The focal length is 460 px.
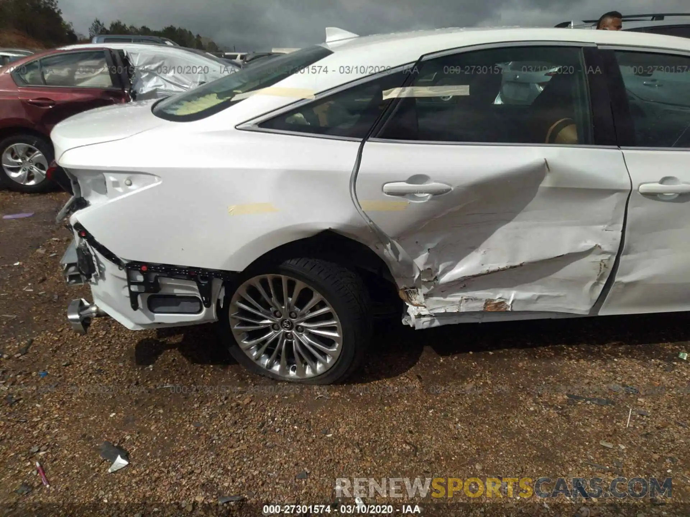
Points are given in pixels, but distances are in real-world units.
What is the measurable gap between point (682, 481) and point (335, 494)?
1507 mm

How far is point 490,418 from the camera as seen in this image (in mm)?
2287

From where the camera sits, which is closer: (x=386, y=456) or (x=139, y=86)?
(x=386, y=456)

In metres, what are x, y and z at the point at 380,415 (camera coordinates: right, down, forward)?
(0.18, 0.79, 2.30)

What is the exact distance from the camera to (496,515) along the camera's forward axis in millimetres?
1840

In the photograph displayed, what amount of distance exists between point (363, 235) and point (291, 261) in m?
0.37

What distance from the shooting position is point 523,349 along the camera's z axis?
2.79 metres

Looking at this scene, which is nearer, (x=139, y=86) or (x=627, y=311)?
(x=627, y=311)

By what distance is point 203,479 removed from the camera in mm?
1963

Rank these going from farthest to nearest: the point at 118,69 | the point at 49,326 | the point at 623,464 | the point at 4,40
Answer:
the point at 4,40, the point at 118,69, the point at 49,326, the point at 623,464

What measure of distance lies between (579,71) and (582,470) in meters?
1.87

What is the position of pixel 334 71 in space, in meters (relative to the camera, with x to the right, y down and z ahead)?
(-0.05, -0.86, 2.08)

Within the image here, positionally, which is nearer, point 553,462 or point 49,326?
point 553,462

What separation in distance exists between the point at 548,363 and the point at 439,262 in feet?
3.46

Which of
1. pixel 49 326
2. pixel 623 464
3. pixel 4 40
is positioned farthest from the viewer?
pixel 4 40

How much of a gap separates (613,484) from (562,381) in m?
0.64

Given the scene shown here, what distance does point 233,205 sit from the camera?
77.3 inches

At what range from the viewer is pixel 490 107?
2.18 m

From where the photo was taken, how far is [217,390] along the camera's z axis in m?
2.45

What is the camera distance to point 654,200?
2.16 m

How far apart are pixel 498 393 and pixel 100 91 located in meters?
5.30

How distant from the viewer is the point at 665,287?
2375mm

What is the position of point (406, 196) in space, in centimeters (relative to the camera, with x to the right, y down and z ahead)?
(28, -27, 203)
